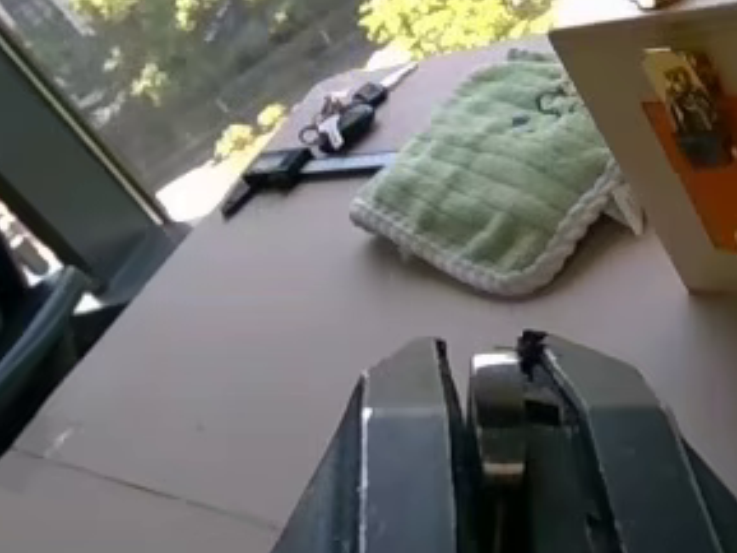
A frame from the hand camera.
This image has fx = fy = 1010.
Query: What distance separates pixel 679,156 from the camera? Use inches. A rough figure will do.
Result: 13
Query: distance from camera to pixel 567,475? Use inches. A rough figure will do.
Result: 3
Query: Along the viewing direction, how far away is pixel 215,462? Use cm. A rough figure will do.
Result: 51
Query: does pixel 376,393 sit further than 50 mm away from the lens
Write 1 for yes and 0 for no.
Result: 1
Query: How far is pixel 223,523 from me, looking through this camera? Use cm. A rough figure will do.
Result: 47
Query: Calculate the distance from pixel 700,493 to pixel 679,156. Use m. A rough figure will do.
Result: 0.28
